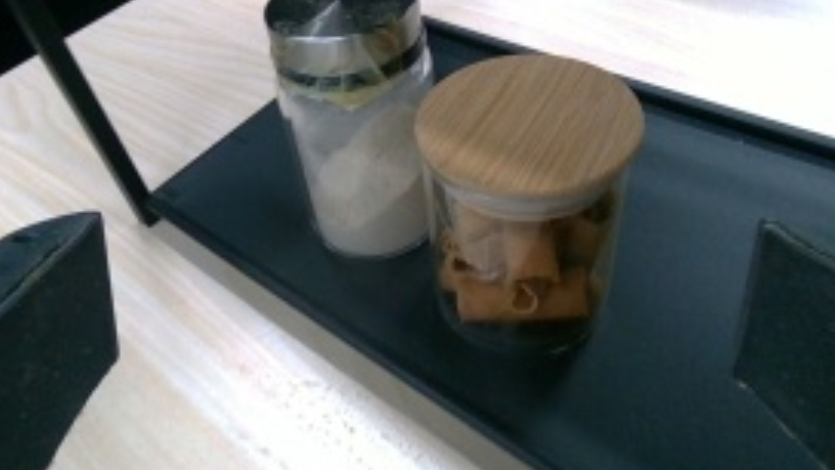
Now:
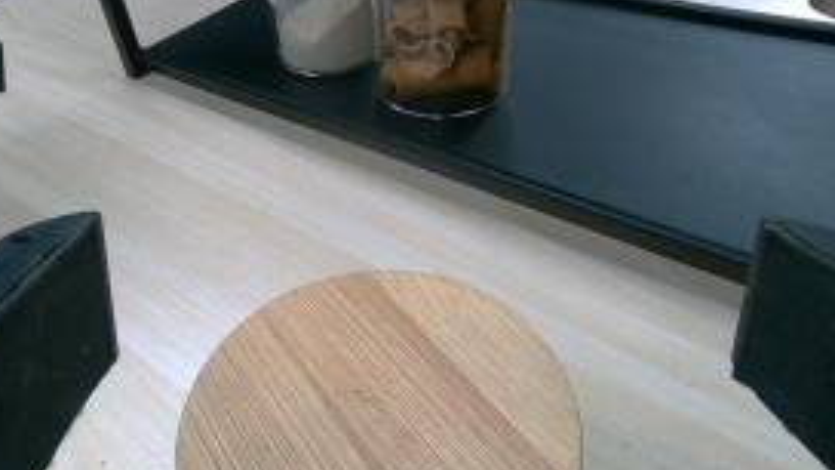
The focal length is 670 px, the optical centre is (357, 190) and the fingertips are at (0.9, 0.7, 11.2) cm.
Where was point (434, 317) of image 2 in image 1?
out of view
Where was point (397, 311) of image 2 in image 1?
out of view
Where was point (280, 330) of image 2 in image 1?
out of view
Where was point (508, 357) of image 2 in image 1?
out of view
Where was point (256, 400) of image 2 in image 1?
out of view
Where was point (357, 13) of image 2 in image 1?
[408, 196]
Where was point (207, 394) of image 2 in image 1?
out of view
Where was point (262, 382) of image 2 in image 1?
out of view
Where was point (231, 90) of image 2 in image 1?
[258, 273]
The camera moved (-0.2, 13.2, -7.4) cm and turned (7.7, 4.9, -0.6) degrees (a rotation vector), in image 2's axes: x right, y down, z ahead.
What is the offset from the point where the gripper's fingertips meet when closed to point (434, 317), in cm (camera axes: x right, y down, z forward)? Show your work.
Same point in image 1: out of view, so can't triangulate
Depth by eye ≈ 12.9 cm
Right of the camera = (x - centre x) * depth / focal length = (434 - 357) * 12.9 / 670 = 1.5 cm
Down from the camera = (y - centre y) * depth / focal length = (317 - 190) * 12.9 / 670 = 2.4 cm
Offset = (right, down, depth) - fingertips = (1.5, 2.4, 12.9) - (0.9, 0.7, 11.2) = (0.6, 1.7, 1.7) cm
If I closed now, would that point be between the fingertips? no
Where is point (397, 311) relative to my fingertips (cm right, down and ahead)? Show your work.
Same point in image 1: out of view, so can't triangulate
Depth by eye ≈ 13.1 cm
Right of the camera = (x - centre x) * depth / focal length = (397 - 357) * 13.1 / 670 = 0.8 cm
Down from the camera = (y - centre y) * depth / focal length = (311 - 190) * 13.1 / 670 = 2.4 cm
Offset = (right, down, depth) - fingertips = (0.8, 2.4, 13.1) - (0.9, 0.7, 11.2) = (-0.1, 1.7, 1.9) cm
If I closed now, would that point be between the fingertips? no
